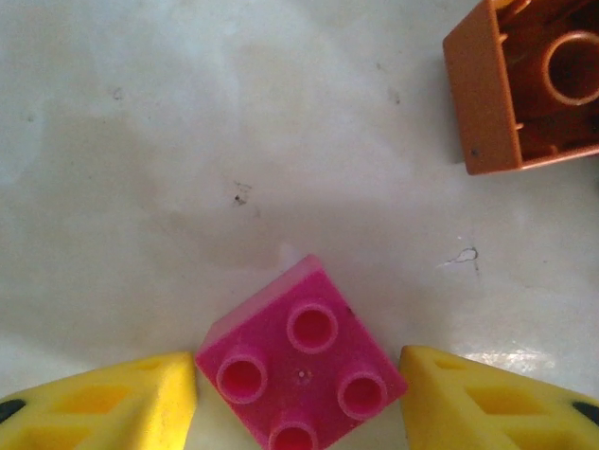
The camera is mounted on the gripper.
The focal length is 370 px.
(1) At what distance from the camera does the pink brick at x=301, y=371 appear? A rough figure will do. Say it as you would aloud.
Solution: Seven centimetres
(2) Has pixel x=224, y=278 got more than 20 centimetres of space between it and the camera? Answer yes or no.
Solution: No
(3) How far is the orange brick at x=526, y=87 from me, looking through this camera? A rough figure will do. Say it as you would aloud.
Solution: Seven centimetres
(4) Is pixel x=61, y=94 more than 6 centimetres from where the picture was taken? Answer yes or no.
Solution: Yes
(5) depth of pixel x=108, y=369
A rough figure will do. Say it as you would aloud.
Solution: Seven centimetres
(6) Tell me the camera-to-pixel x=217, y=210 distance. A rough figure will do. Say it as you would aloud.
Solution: Nine centimetres
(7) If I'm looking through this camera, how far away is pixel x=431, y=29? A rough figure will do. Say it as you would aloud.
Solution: Nine centimetres
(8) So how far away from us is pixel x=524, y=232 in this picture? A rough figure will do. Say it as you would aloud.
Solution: Nine centimetres
